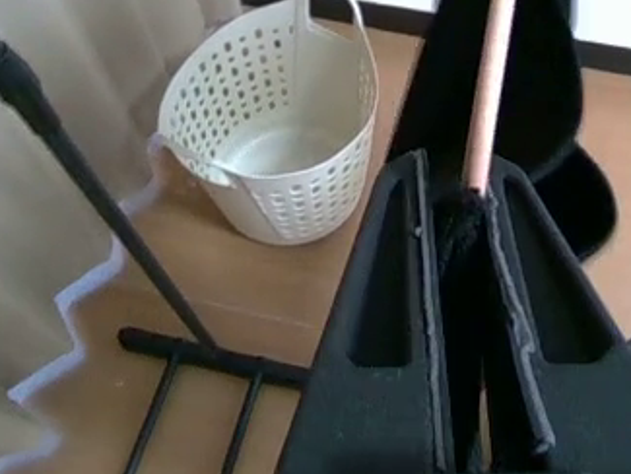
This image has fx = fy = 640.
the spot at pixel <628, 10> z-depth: 139 centimetres
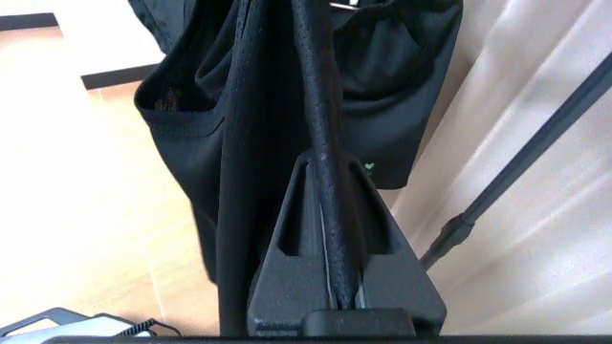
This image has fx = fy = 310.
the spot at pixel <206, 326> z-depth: 100 centimetres
